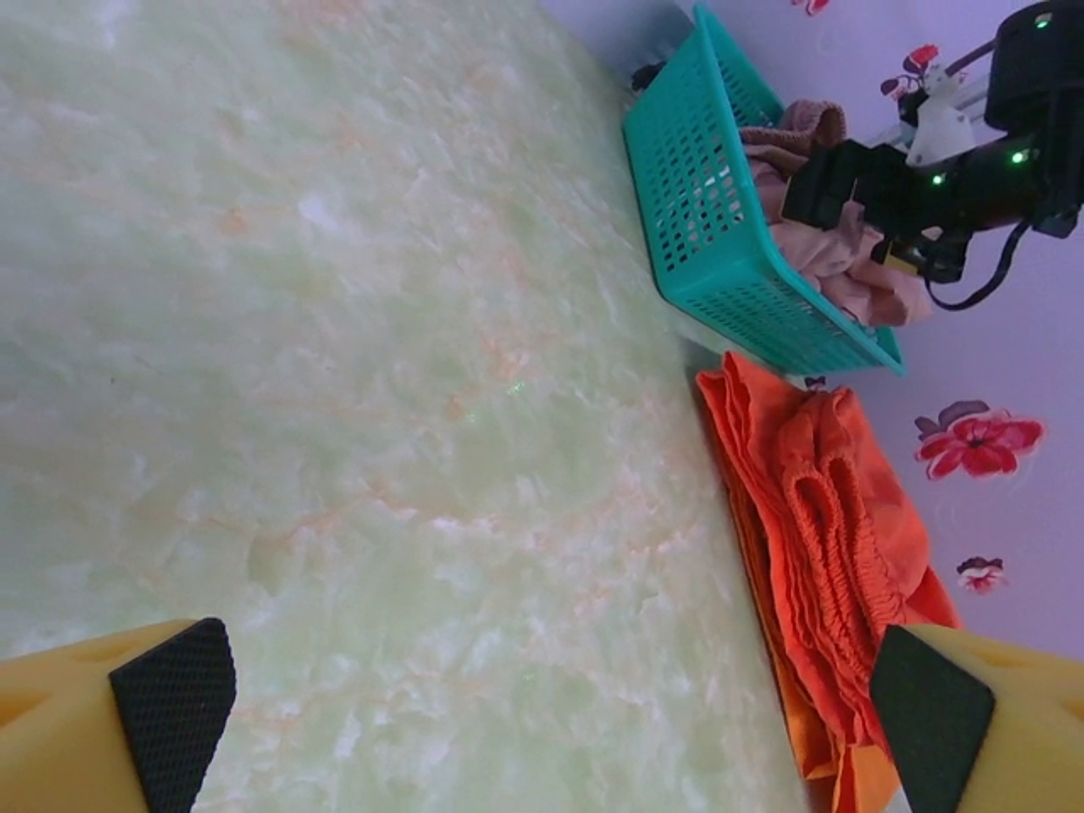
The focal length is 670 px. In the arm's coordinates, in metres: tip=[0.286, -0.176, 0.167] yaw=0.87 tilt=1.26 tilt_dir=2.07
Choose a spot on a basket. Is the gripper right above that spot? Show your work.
Basket: at (720, 270)
Where the gripper would land: (138, 714)
Gap right in the picture ≈ 0.270 m
Gap up in the picture ≈ 0.325 m
Picture right, in the arm's axes = (cos(yaw), sin(yaw)) = (cos(0.87), sin(0.87)) = (0.645, 0.764)
Picture up, in the arm's axes = (-sin(yaw), cos(yaw)) = (-0.764, 0.645)
Move = gap right × picture right + gap up × picture up = 0.270 × (0.645, 0.764) + 0.325 × (-0.764, 0.645) = (-0.074, 0.416) m
Goal = tip + move = (0.286, -0.176) + (-0.074, 0.416) = (0.212, 0.240) m
Length of the move = √((-0.074)² + 0.416²) = 0.423 m
Lined up (within 0.02 m)? 0.423 ≥ 0.02, so no
